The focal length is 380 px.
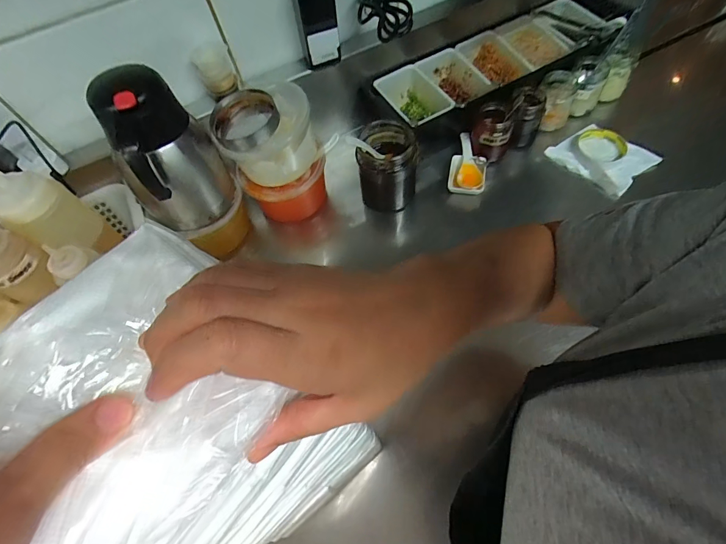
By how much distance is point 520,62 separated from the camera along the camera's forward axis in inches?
27.73

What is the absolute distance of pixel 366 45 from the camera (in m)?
0.680

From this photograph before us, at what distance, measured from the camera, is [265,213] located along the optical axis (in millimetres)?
676

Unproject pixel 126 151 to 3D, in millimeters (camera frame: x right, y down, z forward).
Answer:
(-264, -134, 427)

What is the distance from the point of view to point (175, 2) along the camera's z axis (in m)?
0.508

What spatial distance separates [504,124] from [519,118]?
4.2 cm

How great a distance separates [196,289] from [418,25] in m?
0.687

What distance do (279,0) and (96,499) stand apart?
0.694m

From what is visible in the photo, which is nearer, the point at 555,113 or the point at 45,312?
the point at 45,312

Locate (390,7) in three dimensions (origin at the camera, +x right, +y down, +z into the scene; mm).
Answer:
(38, -368, 530)

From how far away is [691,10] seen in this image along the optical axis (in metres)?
0.718

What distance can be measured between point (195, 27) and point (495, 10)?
528 millimetres

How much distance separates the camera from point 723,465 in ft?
0.525

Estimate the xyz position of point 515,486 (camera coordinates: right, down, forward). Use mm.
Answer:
(104, 146, 260)

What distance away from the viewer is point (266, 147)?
21.49 inches

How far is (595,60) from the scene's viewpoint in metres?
0.674

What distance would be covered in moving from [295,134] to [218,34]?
182 millimetres

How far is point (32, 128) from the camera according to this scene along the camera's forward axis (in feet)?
1.809

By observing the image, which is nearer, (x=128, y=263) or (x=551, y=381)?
(x=128, y=263)

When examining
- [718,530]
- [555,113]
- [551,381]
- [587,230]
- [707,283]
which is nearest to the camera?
[718,530]

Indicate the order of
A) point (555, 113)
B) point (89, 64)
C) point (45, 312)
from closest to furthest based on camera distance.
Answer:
point (45, 312) < point (89, 64) < point (555, 113)

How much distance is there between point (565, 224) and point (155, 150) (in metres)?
0.477

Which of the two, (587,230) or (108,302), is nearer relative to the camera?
(108,302)
